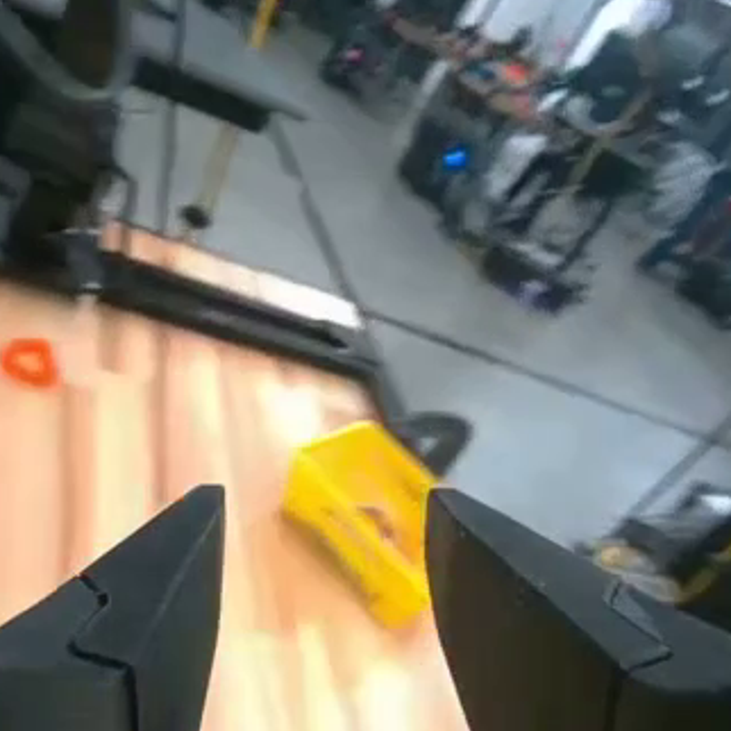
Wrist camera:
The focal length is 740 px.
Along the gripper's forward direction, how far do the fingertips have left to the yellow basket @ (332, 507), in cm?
37.4 centimeters.
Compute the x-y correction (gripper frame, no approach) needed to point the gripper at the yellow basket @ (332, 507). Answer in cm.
3.5 centimeters to the right / 21.3 centimeters down.
